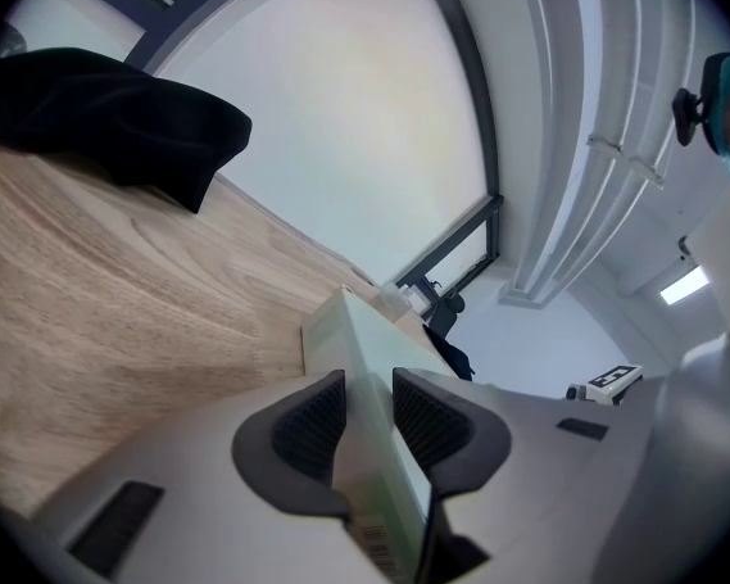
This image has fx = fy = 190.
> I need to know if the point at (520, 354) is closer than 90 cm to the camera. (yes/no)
No
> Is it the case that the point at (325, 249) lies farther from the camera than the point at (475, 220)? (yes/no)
No
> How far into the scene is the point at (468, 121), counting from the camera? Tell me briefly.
About 71.1 cm.
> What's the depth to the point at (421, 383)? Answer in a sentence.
It's roughly 9.4 cm from the lens.
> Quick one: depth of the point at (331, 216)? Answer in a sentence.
That's 83.2 cm.
